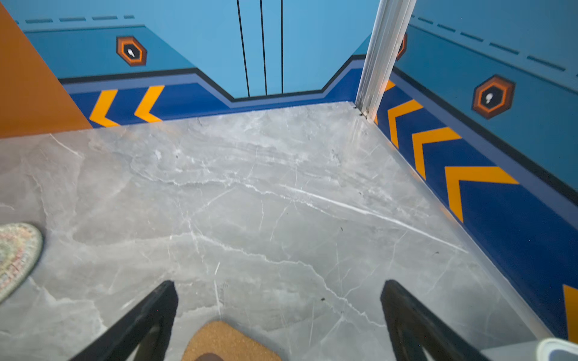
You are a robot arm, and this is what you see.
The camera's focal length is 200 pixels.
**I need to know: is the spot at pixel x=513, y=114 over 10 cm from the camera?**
yes

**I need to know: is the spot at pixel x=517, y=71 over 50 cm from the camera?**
no

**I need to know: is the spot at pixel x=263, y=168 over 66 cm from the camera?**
no

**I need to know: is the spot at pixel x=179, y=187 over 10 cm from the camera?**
yes

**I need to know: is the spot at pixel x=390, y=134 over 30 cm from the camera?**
yes

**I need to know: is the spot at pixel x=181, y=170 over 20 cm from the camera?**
yes

